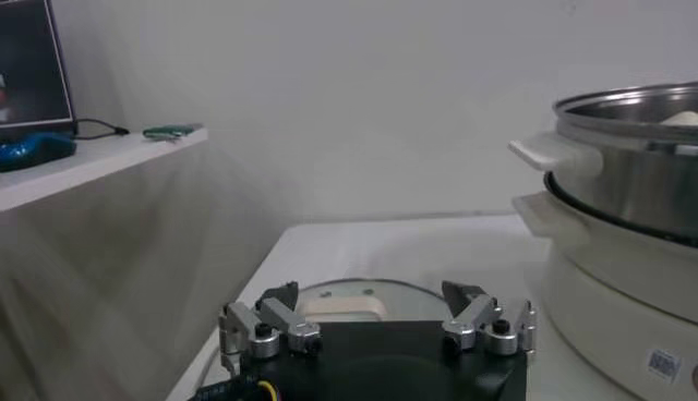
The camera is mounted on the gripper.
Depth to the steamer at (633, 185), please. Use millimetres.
about 240 millimetres

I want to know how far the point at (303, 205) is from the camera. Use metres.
about 0.698 metres

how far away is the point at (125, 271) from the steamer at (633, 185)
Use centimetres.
about 93.1 centimetres

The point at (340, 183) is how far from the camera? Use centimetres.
about 67.2 centimetres

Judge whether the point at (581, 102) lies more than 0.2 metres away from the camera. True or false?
true

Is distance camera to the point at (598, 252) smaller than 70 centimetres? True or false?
true

